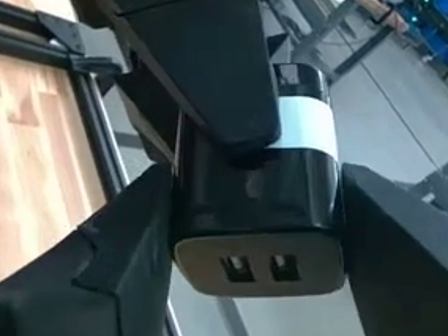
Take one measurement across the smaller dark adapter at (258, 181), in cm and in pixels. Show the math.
Physical span ≈ 3.0 cm
Endpoints: (177, 186), (338, 177)
Span in pixels = √((338 − 177)² + (186 − 177)²) = 161 px
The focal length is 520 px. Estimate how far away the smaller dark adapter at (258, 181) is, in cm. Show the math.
Depth = focal length × physical span ÷ span in pixels = 520 × 3.0 ÷ 161 = 9.7 cm
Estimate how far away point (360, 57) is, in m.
3.84
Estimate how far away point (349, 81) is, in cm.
438.9
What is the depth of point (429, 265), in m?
0.07
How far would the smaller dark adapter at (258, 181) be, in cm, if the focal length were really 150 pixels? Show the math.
Depth = focal length × physical span ÷ span in pixels = 150 × 3.0 ÷ 161 = 2.8 cm
